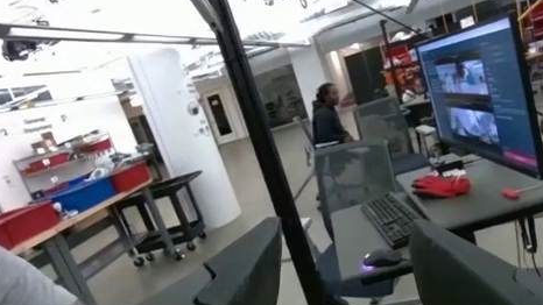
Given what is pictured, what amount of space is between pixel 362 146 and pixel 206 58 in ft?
12.916

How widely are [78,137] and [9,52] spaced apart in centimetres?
125.4

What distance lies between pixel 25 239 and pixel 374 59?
14.911 ft

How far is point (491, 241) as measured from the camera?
2530mm

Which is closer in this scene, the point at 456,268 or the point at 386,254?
the point at 456,268

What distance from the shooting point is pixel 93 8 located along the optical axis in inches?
160.67

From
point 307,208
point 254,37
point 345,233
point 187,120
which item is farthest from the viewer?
point 254,37

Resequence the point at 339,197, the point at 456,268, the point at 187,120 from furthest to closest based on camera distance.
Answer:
the point at 187,120 → the point at 339,197 → the point at 456,268

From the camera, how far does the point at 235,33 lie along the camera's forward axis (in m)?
0.720

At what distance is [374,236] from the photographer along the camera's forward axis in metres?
1.333

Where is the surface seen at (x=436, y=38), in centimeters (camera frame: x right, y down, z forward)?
(57.8, -39.9, 128.6)

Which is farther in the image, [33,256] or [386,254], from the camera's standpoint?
[33,256]

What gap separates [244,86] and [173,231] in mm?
4250

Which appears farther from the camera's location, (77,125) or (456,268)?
(77,125)

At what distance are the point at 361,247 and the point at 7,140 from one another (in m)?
5.542

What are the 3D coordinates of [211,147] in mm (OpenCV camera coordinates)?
(-761, -63, 5026)

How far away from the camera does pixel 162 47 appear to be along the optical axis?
4.784m

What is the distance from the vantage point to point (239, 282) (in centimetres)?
6.7

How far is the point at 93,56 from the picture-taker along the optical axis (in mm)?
5485

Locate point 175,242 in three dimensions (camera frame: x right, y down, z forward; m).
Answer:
(-1.134, 1.082, 4.611)

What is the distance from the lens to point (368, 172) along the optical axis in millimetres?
1998

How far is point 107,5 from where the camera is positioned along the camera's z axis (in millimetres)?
4091

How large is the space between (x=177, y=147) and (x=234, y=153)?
1.162 m
